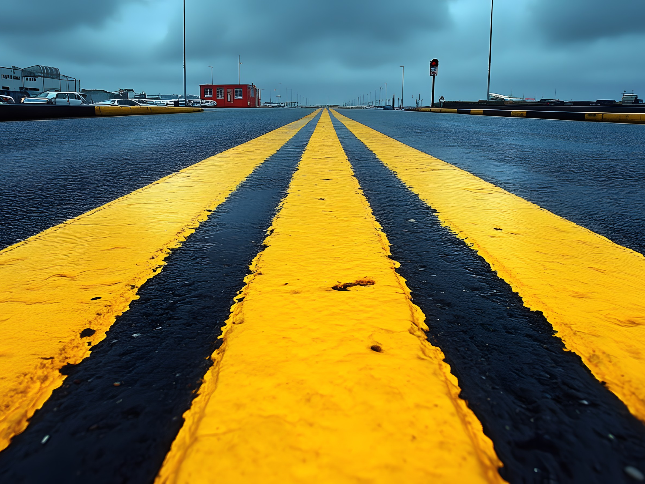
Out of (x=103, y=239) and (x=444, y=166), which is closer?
(x=103, y=239)

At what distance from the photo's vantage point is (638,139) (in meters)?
7.78

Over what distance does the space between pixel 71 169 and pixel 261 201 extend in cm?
243

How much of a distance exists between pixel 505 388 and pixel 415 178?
110 inches

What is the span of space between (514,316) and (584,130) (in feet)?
35.5

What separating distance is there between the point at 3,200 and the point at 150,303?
2145mm

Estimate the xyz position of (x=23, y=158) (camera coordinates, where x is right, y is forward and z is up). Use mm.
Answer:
(-3104, 4774, 864)

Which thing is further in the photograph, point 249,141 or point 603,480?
point 249,141

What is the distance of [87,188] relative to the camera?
3223 mm

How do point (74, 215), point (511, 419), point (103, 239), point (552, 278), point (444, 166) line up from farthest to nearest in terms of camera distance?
1. point (444, 166)
2. point (74, 215)
3. point (103, 239)
4. point (552, 278)
5. point (511, 419)

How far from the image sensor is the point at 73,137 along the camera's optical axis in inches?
291

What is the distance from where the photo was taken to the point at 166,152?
5.50m

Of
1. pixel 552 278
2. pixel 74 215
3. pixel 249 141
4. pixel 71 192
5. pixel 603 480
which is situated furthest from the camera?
pixel 249 141

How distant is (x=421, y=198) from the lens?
279cm

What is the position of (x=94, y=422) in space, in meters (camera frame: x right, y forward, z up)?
(-0.40, 0.81, -0.32)

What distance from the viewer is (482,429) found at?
0.78m

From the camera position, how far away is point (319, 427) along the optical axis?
76 cm

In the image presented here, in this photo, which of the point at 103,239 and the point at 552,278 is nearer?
the point at 552,278

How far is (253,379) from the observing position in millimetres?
888

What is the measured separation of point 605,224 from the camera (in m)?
2.23

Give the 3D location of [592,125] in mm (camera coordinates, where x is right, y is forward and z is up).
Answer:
(7471, 12624, 3230)

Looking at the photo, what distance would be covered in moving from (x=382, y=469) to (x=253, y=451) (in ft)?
0.66

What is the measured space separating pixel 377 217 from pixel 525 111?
2030cm
